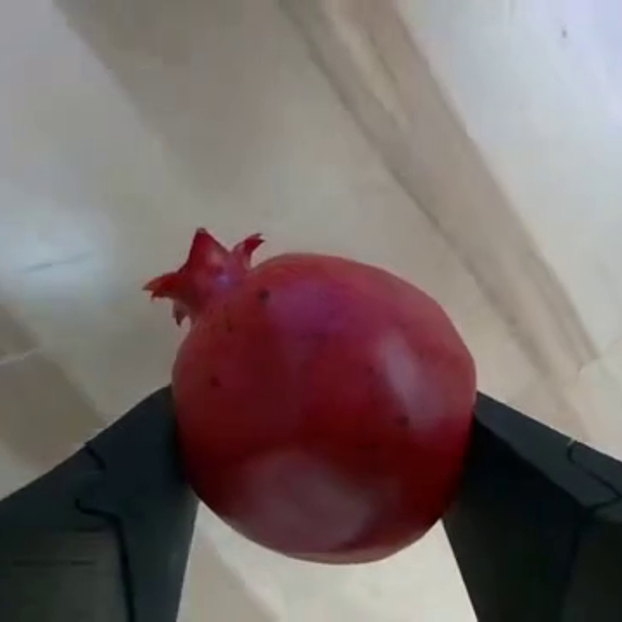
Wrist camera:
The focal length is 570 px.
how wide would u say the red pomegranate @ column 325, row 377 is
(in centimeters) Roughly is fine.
About 4 cm, judging by the image.
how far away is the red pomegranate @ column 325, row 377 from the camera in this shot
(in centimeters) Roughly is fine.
Close to 8 cm.
